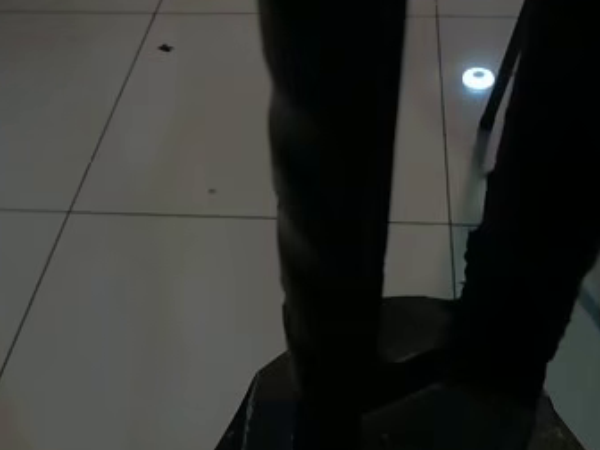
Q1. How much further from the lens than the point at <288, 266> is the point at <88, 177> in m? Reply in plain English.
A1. It's 1.038 m deeper.

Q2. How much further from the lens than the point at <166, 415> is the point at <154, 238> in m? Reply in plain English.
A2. It's 0.183 m deeper.

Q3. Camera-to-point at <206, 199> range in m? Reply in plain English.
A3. Depth: 1.064 m.

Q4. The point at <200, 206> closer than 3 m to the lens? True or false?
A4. True.

